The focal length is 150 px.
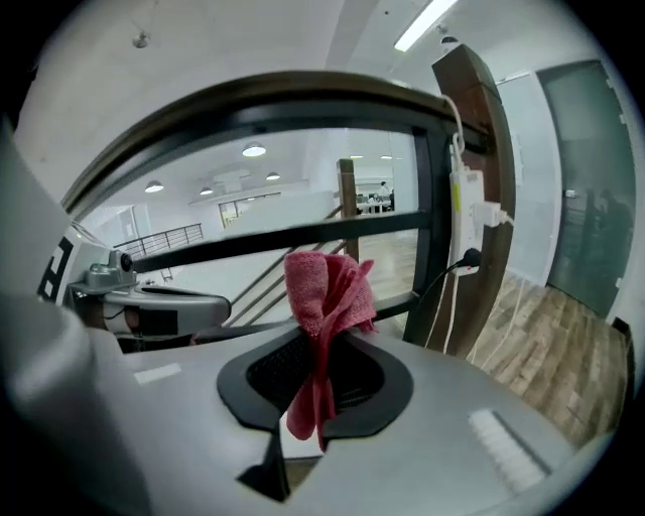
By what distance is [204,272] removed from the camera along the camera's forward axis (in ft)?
4.816

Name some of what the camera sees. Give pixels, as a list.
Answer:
- white plug block [470, 201]
- dark post [499, 151]

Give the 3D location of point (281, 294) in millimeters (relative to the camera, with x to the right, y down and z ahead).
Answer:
(-432, 461, 1617)

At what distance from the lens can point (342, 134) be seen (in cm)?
204.2

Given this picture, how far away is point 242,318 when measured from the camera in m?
1.658

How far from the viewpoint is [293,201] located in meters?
1.402

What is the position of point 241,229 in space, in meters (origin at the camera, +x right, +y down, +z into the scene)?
(-0.791, -0.239, 1.404)

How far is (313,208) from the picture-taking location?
144.2cm

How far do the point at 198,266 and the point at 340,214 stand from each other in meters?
1.668

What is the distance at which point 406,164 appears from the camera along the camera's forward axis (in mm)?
2320

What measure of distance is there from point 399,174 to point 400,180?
0.111 m

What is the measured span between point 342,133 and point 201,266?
8.946ft

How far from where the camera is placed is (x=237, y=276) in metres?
1.523

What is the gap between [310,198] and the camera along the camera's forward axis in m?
1.416

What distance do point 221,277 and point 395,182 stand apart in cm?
301.6
